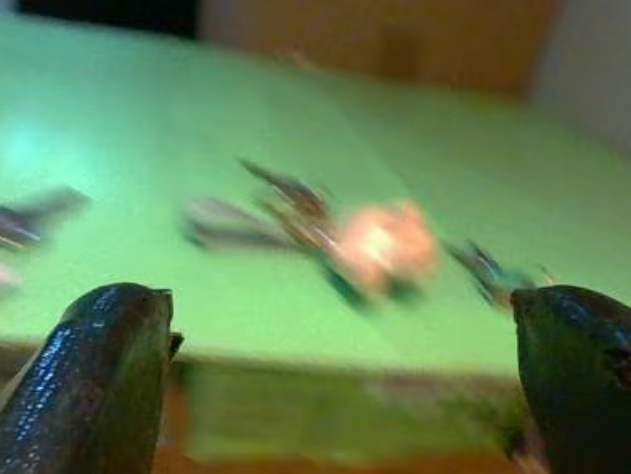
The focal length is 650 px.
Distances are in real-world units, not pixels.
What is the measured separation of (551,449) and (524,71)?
75.6 centimetres

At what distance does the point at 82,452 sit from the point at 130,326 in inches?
0.85

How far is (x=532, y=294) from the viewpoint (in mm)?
99

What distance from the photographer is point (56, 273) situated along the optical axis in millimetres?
221

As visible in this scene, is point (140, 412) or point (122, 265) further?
point (122, 265)

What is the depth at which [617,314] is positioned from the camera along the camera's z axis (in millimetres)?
82

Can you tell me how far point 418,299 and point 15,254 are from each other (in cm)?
15.5

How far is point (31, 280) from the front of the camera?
0.21m

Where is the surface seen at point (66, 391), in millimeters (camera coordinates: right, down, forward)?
(-25, 16, 65)

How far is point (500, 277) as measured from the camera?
30.4cm

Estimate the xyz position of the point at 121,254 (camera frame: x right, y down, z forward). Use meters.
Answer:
(-0.073, 0.007, 0.242)

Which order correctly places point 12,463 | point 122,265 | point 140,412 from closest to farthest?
point 12,463 < point 140,412 < point 122,265

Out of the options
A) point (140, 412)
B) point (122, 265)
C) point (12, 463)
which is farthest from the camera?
point (122, 265)

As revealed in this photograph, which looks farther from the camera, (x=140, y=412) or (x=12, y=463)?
(x=140, y=412)

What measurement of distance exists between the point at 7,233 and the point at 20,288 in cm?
3.3

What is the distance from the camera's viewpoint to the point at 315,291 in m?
0.25

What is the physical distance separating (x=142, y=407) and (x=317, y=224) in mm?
219

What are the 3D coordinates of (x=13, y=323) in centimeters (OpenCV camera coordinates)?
(-9.3, 2.7, 19.7)

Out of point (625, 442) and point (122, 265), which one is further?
point (122, 265)

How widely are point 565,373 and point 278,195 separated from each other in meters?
0.24

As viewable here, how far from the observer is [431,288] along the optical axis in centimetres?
27.9

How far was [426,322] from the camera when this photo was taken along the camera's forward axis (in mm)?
256

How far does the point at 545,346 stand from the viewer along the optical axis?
0.09 metres
